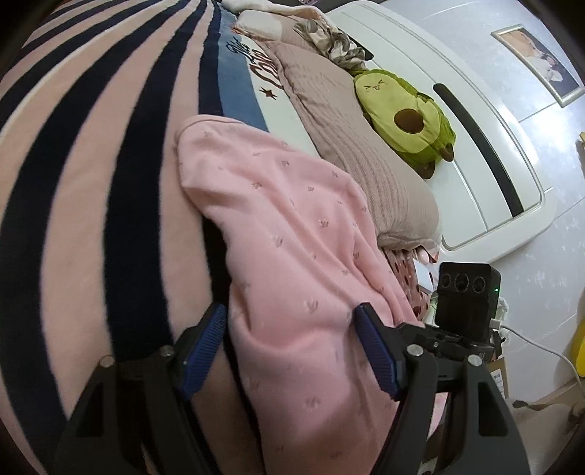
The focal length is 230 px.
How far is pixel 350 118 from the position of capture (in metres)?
0.367

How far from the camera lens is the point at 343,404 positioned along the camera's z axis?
9.0 centimetres

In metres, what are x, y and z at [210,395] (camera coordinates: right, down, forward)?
(-0.039, 0.071, 0.086)

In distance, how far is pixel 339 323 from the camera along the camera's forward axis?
11.3cm

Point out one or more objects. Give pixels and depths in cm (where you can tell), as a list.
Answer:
- white headboard [475, 154]
- beige pillow [351, 146]: 29.8 cm
- striped bed blanket [91, 175]
- floor [529, 350]
- pink garment [288, 237]: 12.2 cm
- green avocado plush [402, 109]: 46.8 cm

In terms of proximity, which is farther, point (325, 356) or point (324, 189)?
point (324, 189)

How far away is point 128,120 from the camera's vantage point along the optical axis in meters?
0.110

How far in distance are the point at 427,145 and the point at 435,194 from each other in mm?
169

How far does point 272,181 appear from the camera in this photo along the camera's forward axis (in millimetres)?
143

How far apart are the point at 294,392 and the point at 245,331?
1.47 inches

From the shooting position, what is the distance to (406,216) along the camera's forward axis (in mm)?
288

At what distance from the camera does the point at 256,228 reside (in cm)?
11.7

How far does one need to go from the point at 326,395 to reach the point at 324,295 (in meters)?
0.052

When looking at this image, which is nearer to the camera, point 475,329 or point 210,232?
point 210,232

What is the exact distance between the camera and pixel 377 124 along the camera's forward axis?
0.497 metres

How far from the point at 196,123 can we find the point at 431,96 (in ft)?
2.684

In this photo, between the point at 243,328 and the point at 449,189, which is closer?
the point at 243,328

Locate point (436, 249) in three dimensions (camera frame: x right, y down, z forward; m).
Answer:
(0.401, 0.007, 0.527)
